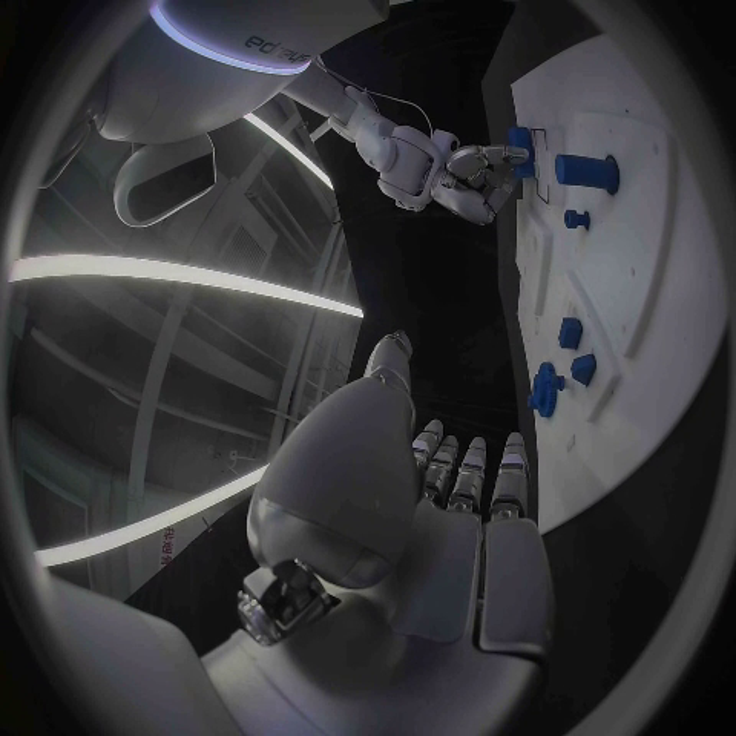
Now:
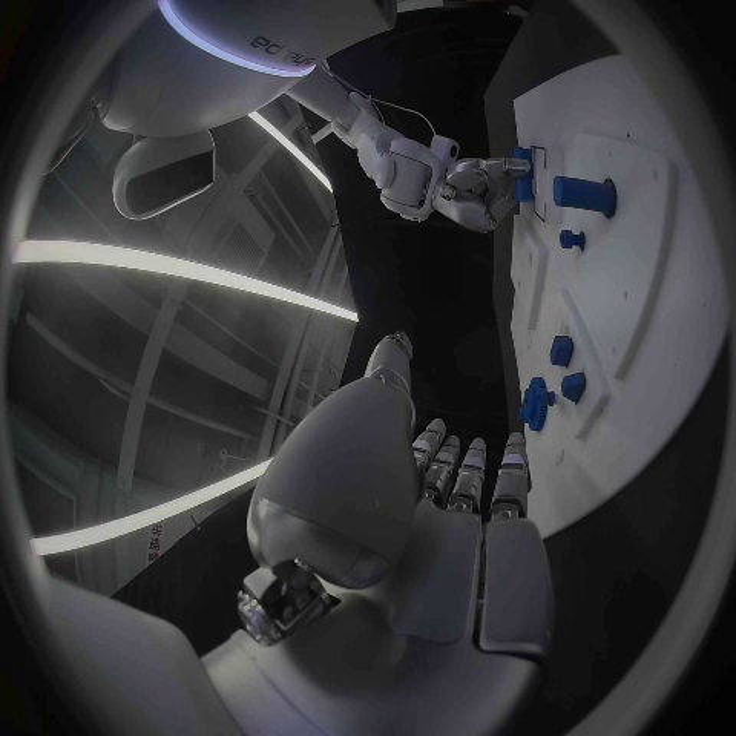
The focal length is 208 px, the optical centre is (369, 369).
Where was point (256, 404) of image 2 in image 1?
[265, 404]
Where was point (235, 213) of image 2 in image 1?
[237, 217]
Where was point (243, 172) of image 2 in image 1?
[242, 175]
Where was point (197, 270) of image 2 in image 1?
[201, 275]
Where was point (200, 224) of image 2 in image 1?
[202, 229]
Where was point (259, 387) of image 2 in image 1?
[267, 387]
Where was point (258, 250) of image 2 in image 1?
[261, 252]
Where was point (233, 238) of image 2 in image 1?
[236, 241]
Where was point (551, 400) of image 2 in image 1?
[561, 385]
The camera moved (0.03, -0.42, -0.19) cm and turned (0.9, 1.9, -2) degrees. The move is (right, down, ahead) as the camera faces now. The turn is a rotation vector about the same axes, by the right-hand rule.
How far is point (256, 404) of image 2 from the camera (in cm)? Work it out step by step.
Same point in image 1: (265, 404)
Lens distortion: too large to triangulate
Estimated depth ≈ 261.8 cm
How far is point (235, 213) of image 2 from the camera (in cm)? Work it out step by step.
Same point in image 1: (237, 217)
Lens distortion: too large to triangulate
Estimated depth ≈ 209.0 cm
